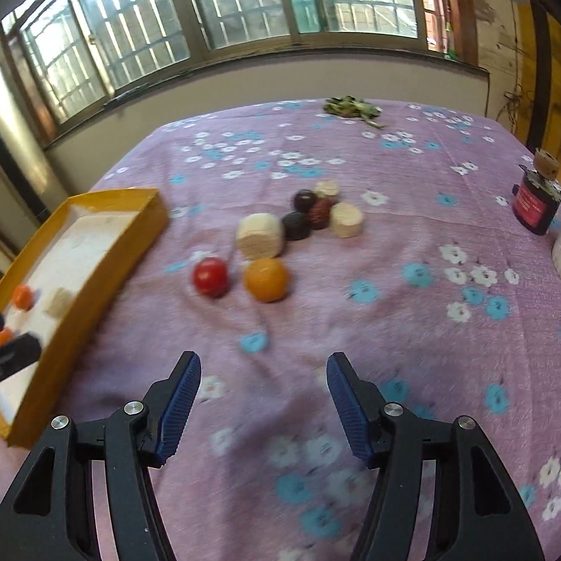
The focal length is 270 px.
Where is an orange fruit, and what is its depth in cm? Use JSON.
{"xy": [266, 277], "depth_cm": 17.9}
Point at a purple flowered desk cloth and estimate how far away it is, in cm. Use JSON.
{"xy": [448, 306], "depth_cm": 15.9}
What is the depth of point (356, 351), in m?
0.159
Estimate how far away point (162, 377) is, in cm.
17.6
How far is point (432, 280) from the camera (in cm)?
17.4
